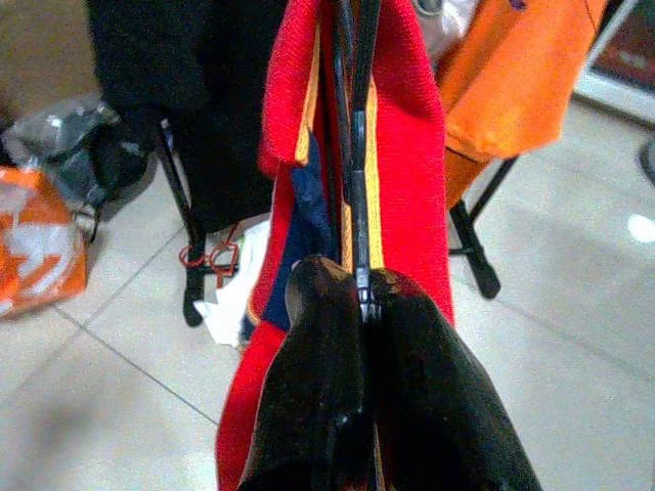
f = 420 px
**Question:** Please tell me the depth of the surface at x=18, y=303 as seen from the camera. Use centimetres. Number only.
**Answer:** 74.7

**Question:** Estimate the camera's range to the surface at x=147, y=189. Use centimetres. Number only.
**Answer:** 99.8

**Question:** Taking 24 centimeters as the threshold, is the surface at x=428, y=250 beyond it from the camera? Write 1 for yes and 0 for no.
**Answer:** 0

